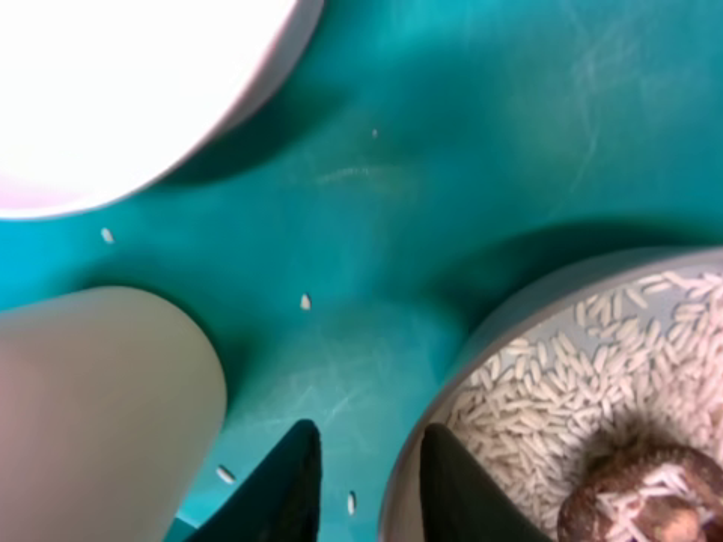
**How much space is there between your fingertips and the bowl seen at 59,97?**
111 mm

